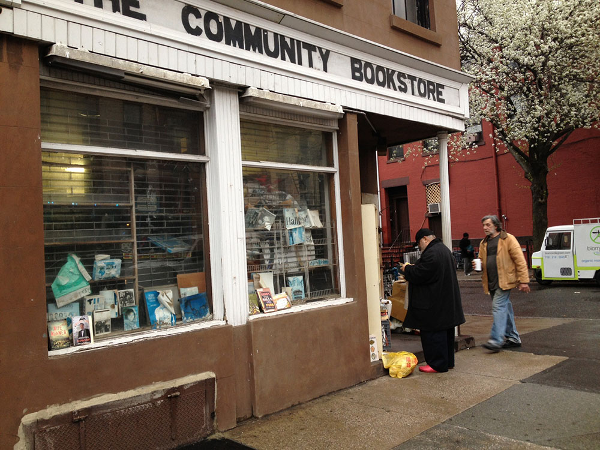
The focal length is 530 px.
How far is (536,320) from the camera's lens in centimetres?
1061

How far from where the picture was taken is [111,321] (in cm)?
461

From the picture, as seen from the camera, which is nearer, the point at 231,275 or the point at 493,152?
the point at 231,275

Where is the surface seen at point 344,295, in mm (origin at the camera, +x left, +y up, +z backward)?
(-550, -868, -6551)

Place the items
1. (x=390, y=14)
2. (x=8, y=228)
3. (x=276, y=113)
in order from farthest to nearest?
(x=390, y=14) → (x=276, y=113) → (x=8, y=228)

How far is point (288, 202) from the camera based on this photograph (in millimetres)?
6270

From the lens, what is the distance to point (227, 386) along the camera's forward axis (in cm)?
498

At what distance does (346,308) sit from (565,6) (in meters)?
16.1

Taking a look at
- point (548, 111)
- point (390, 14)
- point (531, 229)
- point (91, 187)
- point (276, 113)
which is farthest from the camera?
point (531, 229)

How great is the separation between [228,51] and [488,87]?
54.3 ft

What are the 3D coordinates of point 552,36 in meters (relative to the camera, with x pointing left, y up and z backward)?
(-8.35, 6.21, -17.56)

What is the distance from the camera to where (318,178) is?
663cm

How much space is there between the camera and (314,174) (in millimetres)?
6578

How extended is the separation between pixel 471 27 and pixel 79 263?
19.1m

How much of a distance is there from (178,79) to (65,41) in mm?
977

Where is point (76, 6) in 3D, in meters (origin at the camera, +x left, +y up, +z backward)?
(1.78, 1.74, -4.23)

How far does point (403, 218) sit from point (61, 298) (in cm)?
2509

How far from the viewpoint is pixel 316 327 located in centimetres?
587

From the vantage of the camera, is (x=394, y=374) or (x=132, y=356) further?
(x=394, y=374)

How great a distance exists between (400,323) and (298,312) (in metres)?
3.71

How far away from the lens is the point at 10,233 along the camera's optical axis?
3.80 meters

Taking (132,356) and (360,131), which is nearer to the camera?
(132,356)

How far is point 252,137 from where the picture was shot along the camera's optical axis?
19.2 feet
